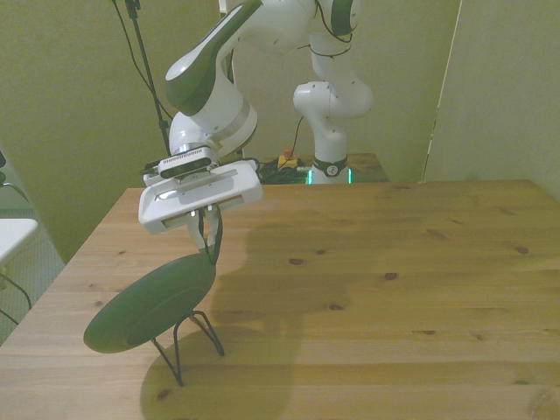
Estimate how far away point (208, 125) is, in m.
0.576
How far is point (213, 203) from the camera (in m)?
0.531
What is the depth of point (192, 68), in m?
0.514
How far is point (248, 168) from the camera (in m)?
0.556
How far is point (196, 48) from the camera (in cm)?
55.0
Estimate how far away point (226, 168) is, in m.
0.565
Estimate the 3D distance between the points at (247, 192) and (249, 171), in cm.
3.8
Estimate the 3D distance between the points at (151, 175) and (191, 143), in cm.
8.4
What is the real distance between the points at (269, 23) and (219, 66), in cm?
14.7
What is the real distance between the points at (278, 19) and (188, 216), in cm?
39.8
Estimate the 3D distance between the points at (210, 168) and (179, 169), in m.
0.050
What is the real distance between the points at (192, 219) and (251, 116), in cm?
21.7
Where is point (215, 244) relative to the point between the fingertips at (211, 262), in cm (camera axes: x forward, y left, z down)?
0.6, -0.5, -2.4
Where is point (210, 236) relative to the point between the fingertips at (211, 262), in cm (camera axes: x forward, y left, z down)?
1.4, 0.4, -3.5
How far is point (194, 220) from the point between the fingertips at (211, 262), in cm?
7.5
